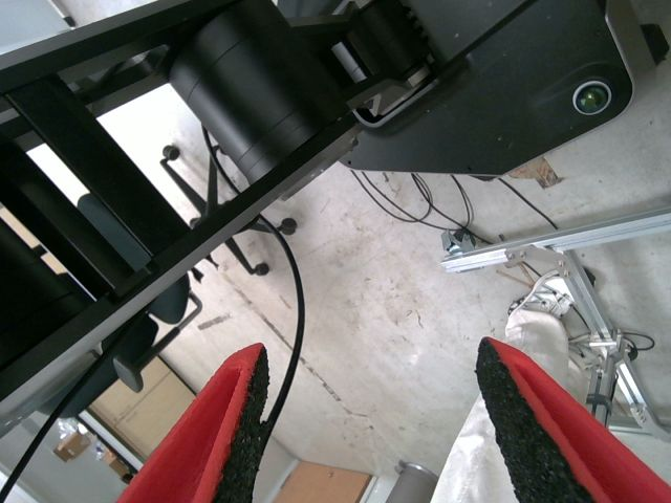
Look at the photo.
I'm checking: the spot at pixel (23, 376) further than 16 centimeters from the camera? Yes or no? Yes.
